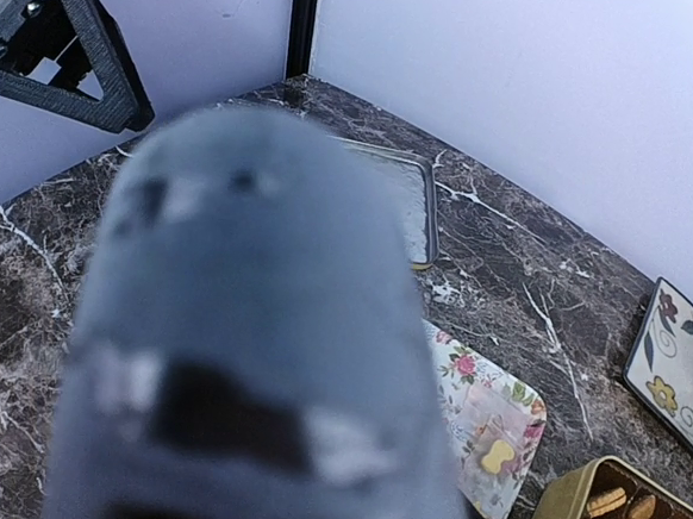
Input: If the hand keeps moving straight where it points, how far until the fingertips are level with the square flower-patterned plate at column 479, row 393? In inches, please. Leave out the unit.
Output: 5.9
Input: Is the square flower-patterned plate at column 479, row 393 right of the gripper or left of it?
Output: right
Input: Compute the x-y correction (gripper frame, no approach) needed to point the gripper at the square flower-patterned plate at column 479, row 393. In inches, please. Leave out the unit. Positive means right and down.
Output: 4.9, 5.3
